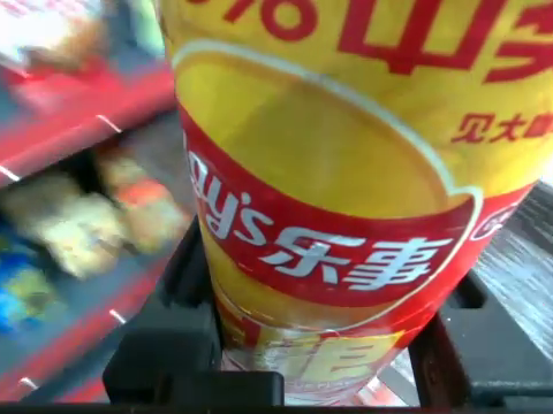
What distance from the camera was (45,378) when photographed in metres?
0.64

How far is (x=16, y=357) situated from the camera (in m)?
0.62

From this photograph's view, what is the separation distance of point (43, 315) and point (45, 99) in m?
0.37

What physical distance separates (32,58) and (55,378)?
51.7cm

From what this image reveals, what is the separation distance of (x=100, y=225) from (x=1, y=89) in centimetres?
25.6

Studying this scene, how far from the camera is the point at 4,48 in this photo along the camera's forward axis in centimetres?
46.3

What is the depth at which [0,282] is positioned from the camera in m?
0.59

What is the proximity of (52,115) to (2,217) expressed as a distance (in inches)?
11.67

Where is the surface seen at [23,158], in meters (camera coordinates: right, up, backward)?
(-0.270, 0.052, -0.408)

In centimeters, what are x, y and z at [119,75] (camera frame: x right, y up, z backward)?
(-19.9, 16.7, -48.4)

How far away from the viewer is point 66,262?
63.4 cm

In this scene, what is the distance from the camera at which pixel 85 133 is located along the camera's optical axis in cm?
43.1

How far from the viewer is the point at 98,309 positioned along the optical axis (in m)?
0.68

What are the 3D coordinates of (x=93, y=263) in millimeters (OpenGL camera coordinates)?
(-315, -100, -660)

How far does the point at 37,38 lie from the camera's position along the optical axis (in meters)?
0.48

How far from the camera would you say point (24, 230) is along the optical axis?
620 mm
